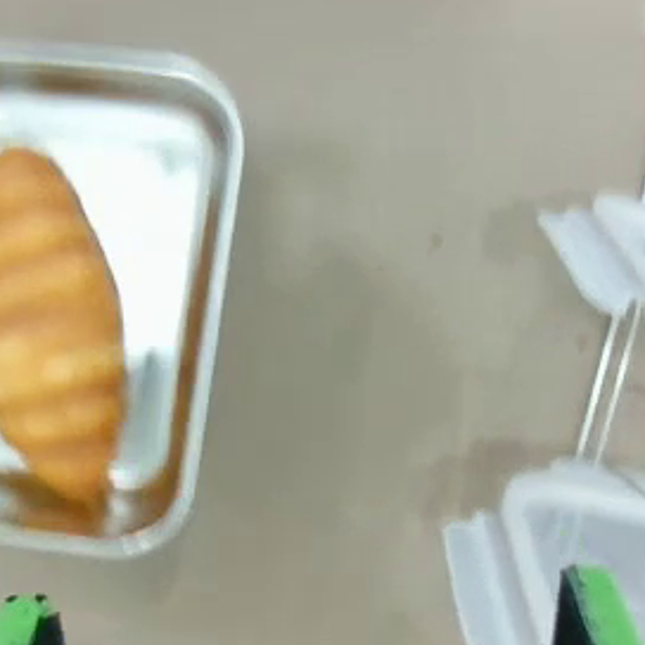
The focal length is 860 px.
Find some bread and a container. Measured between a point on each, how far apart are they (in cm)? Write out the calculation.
Bread: pixel (34, 335), depth ≈ 30.9 cm
Container: pixel (138, 124), depth ≈ 33.6 cm
Offset across the image ≈ 9.4 cm
Depth offset = 33.6 - 30.9 = 2.7 cm
Total distance = sqrt(offset across the image^2 + depth offset^2) = sqrt(9.4^2 + 2.7^2) = 9.8 cm
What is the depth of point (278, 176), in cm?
34.8
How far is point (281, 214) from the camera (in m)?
0.35
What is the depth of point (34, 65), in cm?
28.8
